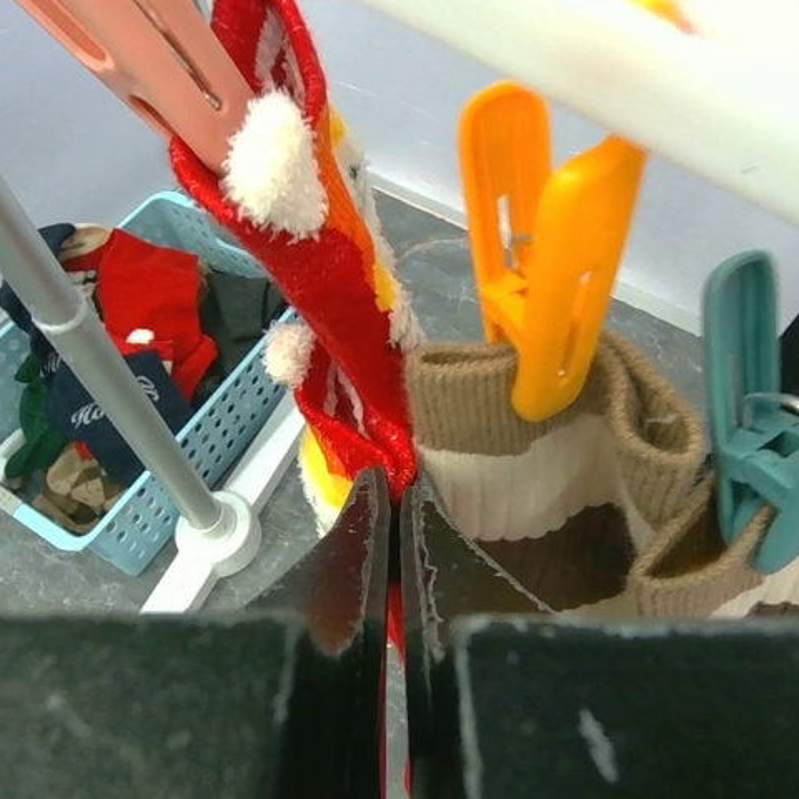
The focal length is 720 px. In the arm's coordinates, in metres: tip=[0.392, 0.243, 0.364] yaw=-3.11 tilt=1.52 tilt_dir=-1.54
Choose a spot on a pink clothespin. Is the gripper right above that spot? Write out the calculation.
Pink clothespin: at (142, 42)
Spot straight below the gripper: (398, 482)
Error right in the picture: about -0.022 m
Error up in the picture: about 0.014 m
Picture right, in the arm's axes = (cos(yaw), sin(yaw)) = (cos(-3.11), sin(-3.11)) = (-1.000, -0.032)
Picture up, in the arm's axes = (-sin(yaw), cos(yaw)) = (0.032, -1.000)
Move = error right * picture right + error up * picture up = -0.022 * (-1.000, -0.032) + 0.014 * (0.032, -1.000) = (0.022, -0.013) m
New position = tip + move = (0.392, 0.243) + (0.022, -0.013) = (0.414, 0.230) m
Distance to move = sqrt(0.022^2 + (-0.013)^2) = 0.026 m
Lined up (within 0.02 m)? 0.026 >= 0.02, so no
